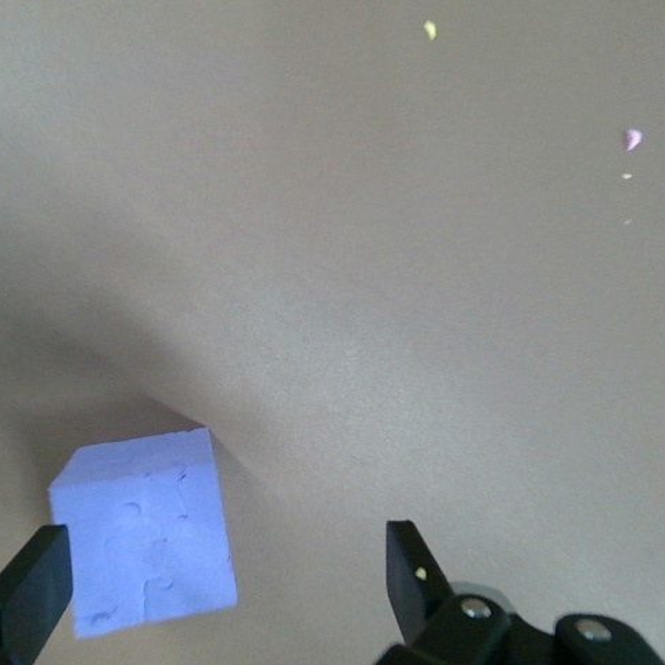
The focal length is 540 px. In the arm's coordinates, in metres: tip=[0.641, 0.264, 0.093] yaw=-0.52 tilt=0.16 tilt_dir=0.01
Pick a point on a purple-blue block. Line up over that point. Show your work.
Purple-blue block: at (137, 502)
Spot straight below the gripper: (219, 483)
Offset right in the picture ≈ -0.032 m
Offset up in the picture ≈ -0.005 m
Picture right, in the arm's axes = (cos(yaw), sin(yaw)) = (cos(-0.52), sin(-0.52)) = (0.868, -0.497)
Picture up, in the arm's axes = (-sin(yaw), cos(yaw)) = (0.497, 0.868)
Move = offset right * picture right + offset up * picture up = -0.032 * (0.868, -0.497) + (-0.005) * (0.497, 0.868) = (-0.030, 0.012) m
Goal = tip + move = (0.641, 0.264) + (-0.030, 0.012) = (0.611, 0.276) m
Length of the move = sqrt((-0.030)^2 + 0.012^2) = 0.032 m
Lined up to begin with (within 0.02 m)? 0.032 >= 0.02, so no
